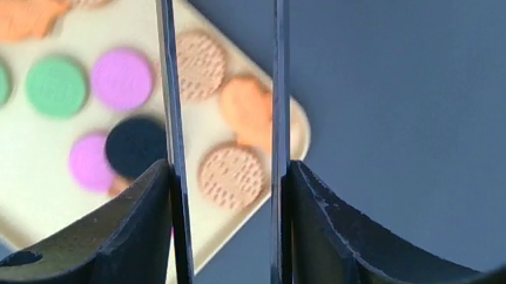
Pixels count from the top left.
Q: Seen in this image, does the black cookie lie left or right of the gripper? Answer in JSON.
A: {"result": "left"}
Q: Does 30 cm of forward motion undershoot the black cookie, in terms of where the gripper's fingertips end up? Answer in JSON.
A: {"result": false}
